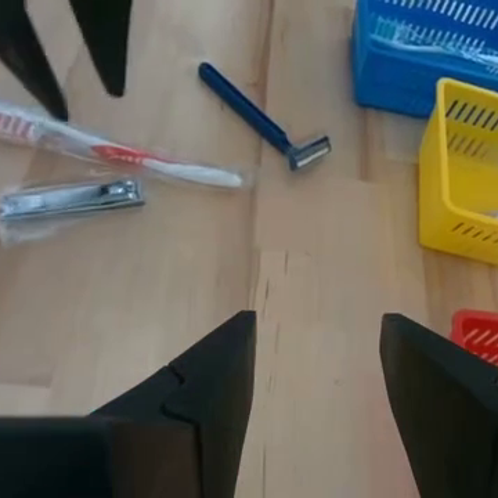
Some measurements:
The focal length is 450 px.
- is the toothpaste tube @ (7, 122) left of the jaws
[1] No [2] Yes
- 2
- what's the forward distance to the toothpaste tube @ (7, 122) from the fingertips along the gripper's axis
[1] 65 centimeters [2] 34 centimeters [3] 18 centimeters
- 3
